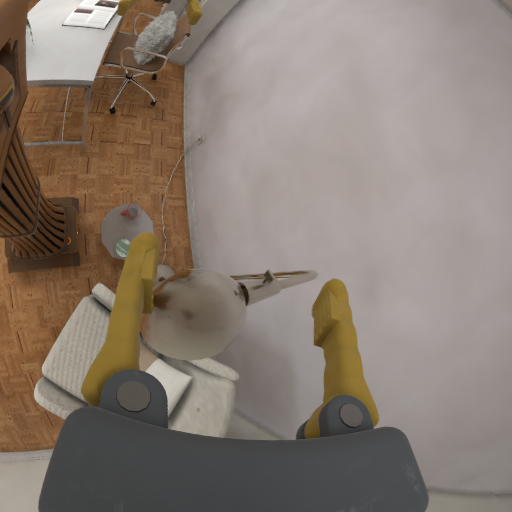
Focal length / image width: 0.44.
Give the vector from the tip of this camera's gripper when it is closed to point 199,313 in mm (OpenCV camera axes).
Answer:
(-63, 60, 137)

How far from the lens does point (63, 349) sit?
747 millimetres

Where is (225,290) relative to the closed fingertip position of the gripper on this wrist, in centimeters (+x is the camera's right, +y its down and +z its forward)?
(-3.4, 3.6, 17.2)

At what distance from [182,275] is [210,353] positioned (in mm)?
122

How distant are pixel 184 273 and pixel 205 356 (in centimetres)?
12.7

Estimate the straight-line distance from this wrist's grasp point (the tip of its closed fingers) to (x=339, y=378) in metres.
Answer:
0.081

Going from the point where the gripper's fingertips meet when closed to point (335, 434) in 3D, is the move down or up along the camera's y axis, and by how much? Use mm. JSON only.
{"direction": "down", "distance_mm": 39}

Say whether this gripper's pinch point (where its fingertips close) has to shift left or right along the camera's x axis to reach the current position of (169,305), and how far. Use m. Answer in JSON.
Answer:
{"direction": "left", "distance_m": 0.101}

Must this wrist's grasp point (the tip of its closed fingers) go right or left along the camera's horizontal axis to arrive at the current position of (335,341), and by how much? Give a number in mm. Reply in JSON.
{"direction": "right", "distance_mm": 46}

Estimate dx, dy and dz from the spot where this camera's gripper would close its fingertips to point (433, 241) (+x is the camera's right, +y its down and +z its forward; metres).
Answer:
(0.591, -0.060, 0.443)

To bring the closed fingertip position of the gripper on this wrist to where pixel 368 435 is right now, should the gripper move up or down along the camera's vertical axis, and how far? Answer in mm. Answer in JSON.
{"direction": "down", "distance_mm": 33}

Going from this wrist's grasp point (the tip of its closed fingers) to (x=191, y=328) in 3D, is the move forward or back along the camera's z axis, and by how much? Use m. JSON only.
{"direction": "forward", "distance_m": 0.131}

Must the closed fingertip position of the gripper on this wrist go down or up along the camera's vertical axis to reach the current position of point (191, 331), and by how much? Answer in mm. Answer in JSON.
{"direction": "down", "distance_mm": 84}

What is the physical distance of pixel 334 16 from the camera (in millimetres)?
629

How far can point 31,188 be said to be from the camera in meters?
0.510

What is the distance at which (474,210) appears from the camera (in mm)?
455

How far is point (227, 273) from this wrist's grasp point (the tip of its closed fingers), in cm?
135.6

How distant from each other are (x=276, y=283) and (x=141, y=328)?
0.243 meters

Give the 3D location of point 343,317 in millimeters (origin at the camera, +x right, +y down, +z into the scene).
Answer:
(45, 32, 108)

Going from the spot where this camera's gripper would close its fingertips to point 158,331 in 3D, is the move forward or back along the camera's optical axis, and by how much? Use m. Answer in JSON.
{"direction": "forward", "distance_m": 0.129}
